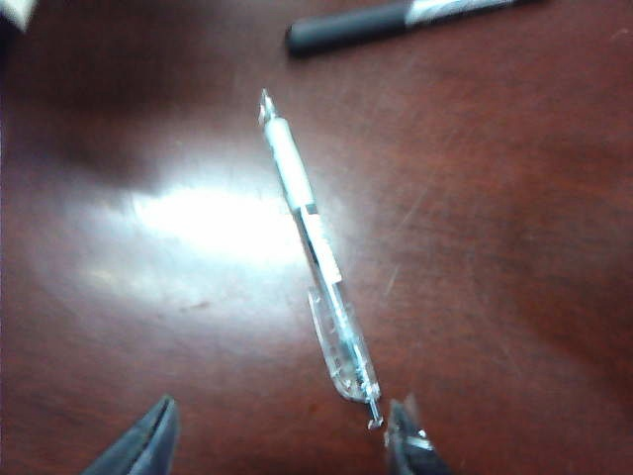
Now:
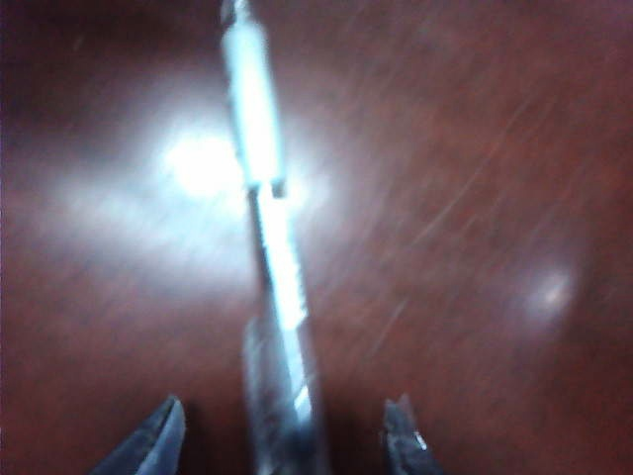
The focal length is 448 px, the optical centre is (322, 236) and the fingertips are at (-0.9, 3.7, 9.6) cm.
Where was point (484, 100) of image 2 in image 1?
[426, 135]
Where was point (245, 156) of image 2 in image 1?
[288, 194]
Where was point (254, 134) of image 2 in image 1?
[293, 180]
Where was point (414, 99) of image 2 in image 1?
[384, 142]
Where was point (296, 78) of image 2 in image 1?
[309, 143]
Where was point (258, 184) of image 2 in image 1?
[299, 208]
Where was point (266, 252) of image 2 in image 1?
[311, 245]
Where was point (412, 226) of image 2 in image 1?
[396, 218]
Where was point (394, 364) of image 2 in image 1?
[400, 300]
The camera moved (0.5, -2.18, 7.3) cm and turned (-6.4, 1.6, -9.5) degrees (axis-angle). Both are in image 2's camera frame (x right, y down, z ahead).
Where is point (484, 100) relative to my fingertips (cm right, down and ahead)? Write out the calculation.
Match in image 1: (426, 135)
Lens distortion: small
With the camera's turn undone = (426, 135) rotated by (6.4, -1.6, 9.5) degrees = (436, 100)
Shift in x = 436 - 484 = -48 px
Pixels from centre = 436 - 322 = 114 px
Depth = (focal length × move right - pixels from centre × move ahead) / shift = (448 × 0.5 - 114 × 7.3) / (-48) = (224 - 832.2) / (-48) = -608.2 / (-48) = 12.7 cm
Right of the camera = (x - centre x) × depth / focal length = (484 - 322) × 12.7 / 448 = 4.6 cm
Down from the camera = (y - centre y) × depth / focal length = (100 - 236) × 12.7 / 448 = -3.9 cm
Offset = (right, down, depth) - fingertips = (4.6, -3.9, 12.7) - (-0.9, 3.7, 9.6) = (5.5, -7.6, 3.1) cm
Between the fingers? no
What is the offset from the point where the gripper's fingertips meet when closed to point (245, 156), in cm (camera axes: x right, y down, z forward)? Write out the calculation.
Match in image 1: (288, 194)
Lens distortion: small
With the camera's turn undone = (288, 194) rotated by (6.4, -1.6, 9.5) degrees = (286, 137)
Shift in x = 286 - 245 = 41 px
Pixels from centre = 286 - 322 = -36 px
Depth = (focal length × move right - pixels from centre × move ahead) / shift = (448 × 0.5 - (-36) × 7.3) / 41 = (224 - (-262.8)) / 41 = 486.8 / 41 = 11.9 cm
Right of the camera = (x - centre x) × depth / focal length = (245 - 322) × 11.9 / 448 = -2.0 cm
Down from the camera = (y - centre y) × depth / focal length = (156 - 236) × 11.9 / 448 = -2.1 cm
Offset = (right, down, depth) - fingertips = (-2.0, -2.1, 11.9) - (-0.9, 3.7, 9.6) = (-1.1, -5.8, 2.3) cm
Between the fingers? no
